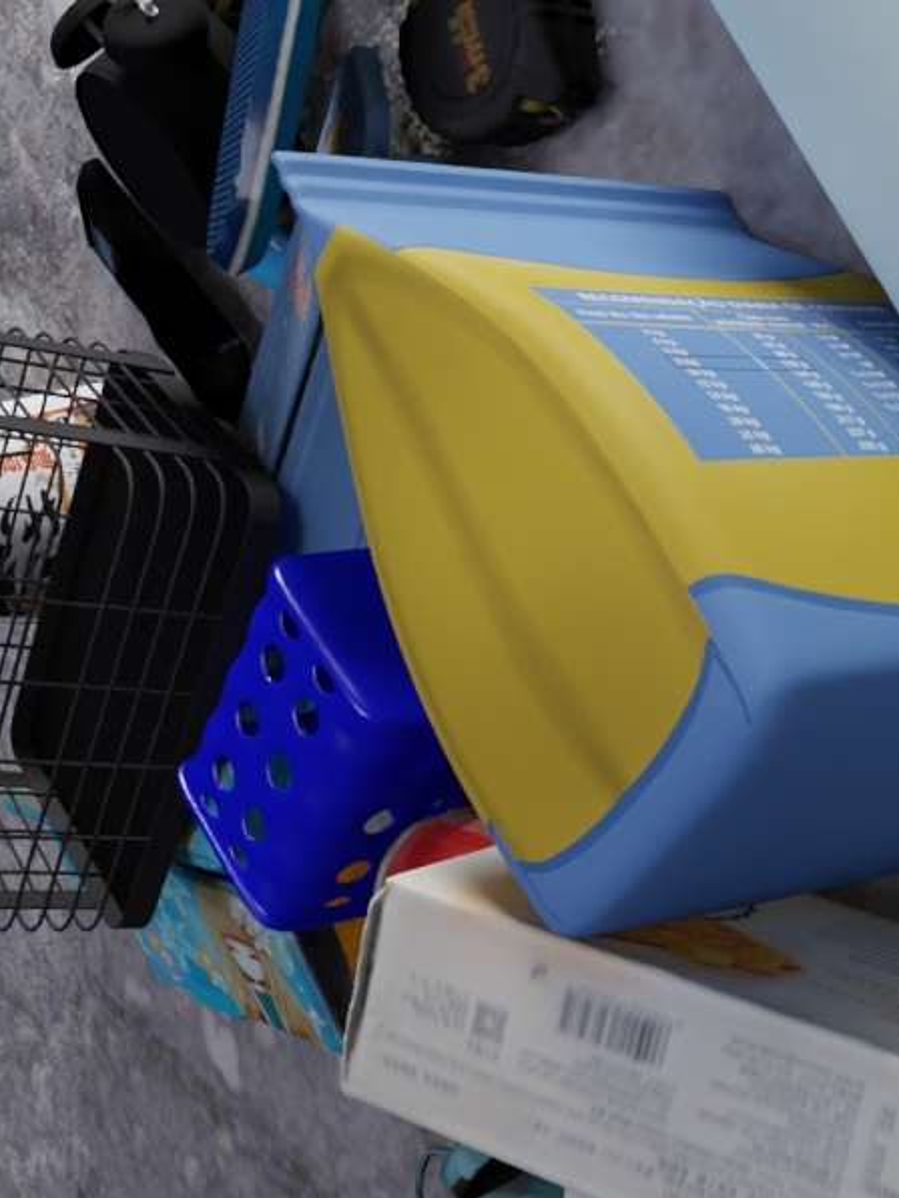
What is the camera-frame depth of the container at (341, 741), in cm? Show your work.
Edges: (249, 622), (365, 913)
Actual size across the line of sight ≈ 11.3 cm
Apparent size = √((365 − 249)² + (913 − 622)²) = 313 px
Focal length ≈ 1840 px
Distance from the camera = focal length × actual size ÷ apparent size = 1840 × 11.3 ÷ 313 = 66.4 cm
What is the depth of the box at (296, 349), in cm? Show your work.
Edges: (373, 48), (278, 552)
Actual size across the line of sight ≈ 18.7 cm
Apparent size = √((373 − 278)² + (552 − 48)²) = 513 px
Distance from the camera = focal length × actual size ÷ apparent size = 1840 × 18.7 ÷ 513 = 67.1 cm
